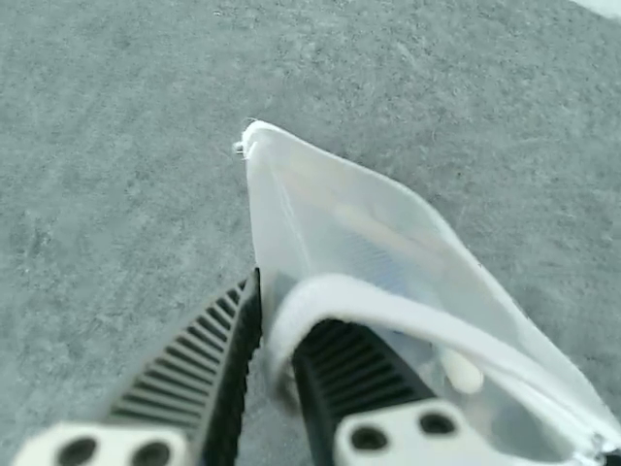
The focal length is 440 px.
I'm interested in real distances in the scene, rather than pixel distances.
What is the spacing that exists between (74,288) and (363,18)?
12.20 inches

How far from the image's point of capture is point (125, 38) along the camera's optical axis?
330 millimetres

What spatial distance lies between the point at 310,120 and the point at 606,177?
261 mm

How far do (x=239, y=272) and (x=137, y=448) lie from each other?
0.225 meters

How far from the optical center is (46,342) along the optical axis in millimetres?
262

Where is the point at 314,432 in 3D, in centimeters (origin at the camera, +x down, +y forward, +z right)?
(3.9, 8.7, 0.1)

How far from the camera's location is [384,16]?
0.384m

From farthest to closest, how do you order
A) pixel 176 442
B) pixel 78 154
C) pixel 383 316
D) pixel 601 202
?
1. pixel 601 202
2. pixel 78 154
3. pixel 383 316
4. pixel 176 442

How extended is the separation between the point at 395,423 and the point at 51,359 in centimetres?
25.2

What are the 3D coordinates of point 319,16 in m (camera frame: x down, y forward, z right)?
(-0.184, 0.371, 0.007)

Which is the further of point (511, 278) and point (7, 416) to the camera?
point (511, 278)

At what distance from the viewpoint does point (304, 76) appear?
1.150 feet

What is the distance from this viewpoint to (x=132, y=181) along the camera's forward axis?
0.300 m

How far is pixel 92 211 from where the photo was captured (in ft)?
0.949

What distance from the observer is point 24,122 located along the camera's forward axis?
0.298m

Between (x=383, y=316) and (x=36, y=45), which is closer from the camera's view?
(x=383, y=316)

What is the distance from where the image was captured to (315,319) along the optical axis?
0.106 m

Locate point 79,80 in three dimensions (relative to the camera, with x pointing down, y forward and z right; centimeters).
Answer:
(-11.0, 31.4, -16.6)

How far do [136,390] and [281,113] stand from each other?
28.0 centimetres

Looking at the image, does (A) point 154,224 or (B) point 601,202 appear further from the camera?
(B) point 601,202

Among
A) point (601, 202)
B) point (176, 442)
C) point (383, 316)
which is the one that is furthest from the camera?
point (601, 202)

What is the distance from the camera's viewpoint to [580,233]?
35.5 centimetres

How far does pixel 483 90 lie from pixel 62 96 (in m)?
0.332
